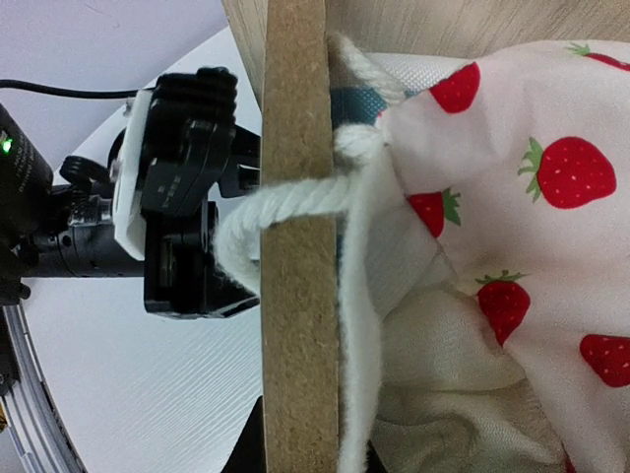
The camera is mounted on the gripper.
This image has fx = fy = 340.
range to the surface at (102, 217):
15.6 cm
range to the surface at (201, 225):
15.6 cm
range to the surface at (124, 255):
16.1 cm
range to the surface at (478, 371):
11.9 cm
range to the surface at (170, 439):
28.2 cm
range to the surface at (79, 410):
30.7 cm
